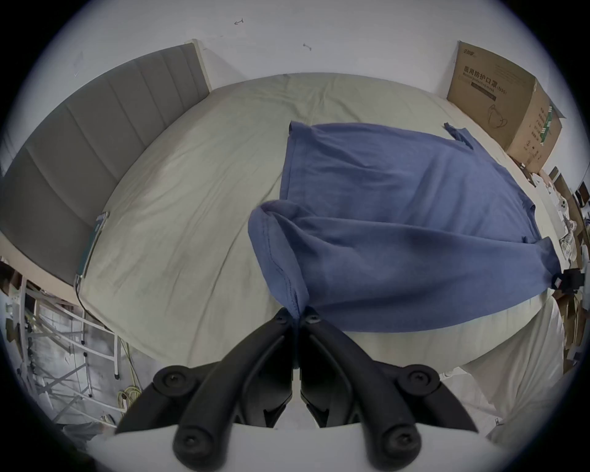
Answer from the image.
Which is the far one, the spot at column 378, row 153 or the spot at column 422, row 217? the spot at column 378, row 153
dist the spot at column 211, row 116 to the spot at column 422, row 217? around 58.2 cm
Of the spot at column 223, row 98 and the spot at column 210, row 330, is the latter farther from the camera? Write 1 for yes and 0 for no. 0
The spot at column 313, row 322 to the spot at column 378, row 153, how far? around 26.4 cm
How far is the spot at column 210, row 330 located from the spot at column 203, row 319? around 1.3 cm
Distance of the spot at column 211, row 116 from the lens? around 41.1 cm
